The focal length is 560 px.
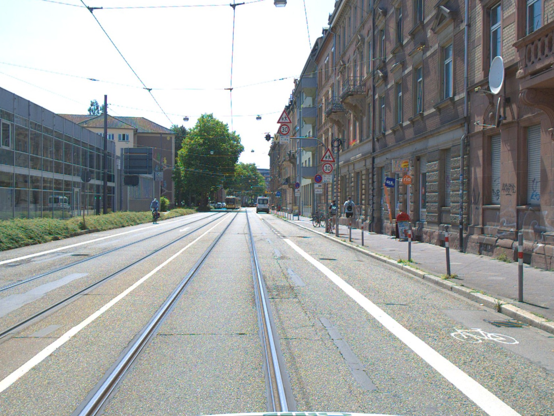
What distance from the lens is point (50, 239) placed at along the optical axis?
2204 cm

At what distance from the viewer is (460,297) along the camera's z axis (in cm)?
977

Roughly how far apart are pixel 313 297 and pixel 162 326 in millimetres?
2952

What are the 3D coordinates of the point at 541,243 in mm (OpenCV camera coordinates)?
(6249, 803, 13208)

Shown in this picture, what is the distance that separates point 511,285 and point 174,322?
21.3ft

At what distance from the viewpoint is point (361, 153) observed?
33.7m

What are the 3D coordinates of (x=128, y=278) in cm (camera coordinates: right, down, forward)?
(-290, 132, 1094)

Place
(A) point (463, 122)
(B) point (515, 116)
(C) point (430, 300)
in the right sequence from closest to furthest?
(C) point (430, 300) < (B) point (515, 116) < (A) point (463, 122)

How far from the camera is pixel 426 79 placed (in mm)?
21700

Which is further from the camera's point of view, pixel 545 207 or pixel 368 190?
pixel 368 190

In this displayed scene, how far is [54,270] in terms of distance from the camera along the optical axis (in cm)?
1216

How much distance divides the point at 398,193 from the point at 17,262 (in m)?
18.1

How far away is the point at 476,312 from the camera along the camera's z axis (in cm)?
849

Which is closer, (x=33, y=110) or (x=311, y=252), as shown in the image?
(x=311, y=252)

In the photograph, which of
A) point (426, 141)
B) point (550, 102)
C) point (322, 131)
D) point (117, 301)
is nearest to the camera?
point (117, 301)

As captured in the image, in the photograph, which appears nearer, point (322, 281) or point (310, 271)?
point (322, 281)

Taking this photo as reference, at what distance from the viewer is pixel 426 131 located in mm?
21258

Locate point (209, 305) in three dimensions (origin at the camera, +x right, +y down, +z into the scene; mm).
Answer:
(-1011, 1390, 8344)

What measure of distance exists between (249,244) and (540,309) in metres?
13.3

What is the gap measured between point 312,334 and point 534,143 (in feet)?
33.8

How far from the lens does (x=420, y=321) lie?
7.70 m

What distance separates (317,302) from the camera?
8.65 metres

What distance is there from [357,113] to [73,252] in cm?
2239
